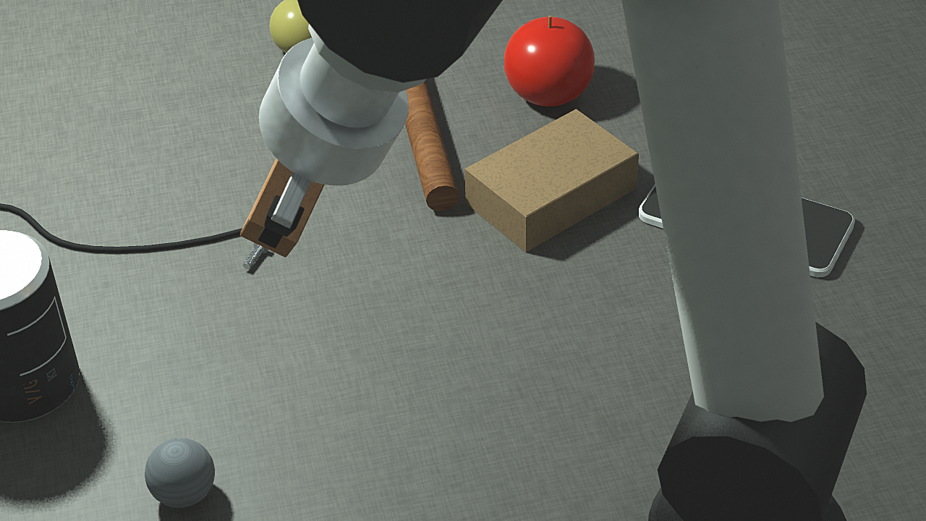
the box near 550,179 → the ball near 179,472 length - 356 mm
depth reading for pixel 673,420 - 1056 mm
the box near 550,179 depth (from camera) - 1178 mm
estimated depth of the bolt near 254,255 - 1168 mm
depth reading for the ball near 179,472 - 986 mm
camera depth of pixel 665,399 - 1070 mm
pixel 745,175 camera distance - 744 mm
